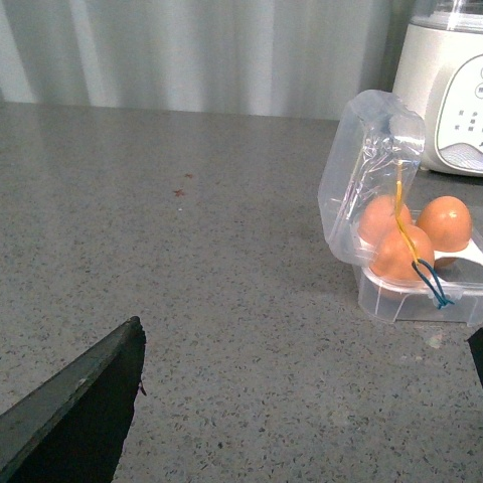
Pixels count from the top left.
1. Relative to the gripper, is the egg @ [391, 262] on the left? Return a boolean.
False
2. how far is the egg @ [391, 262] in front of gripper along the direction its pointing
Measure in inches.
Around 5.5 in.
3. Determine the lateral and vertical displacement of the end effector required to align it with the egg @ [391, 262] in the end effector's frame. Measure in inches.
Right: 2.7 in, then down: 2.6 in.
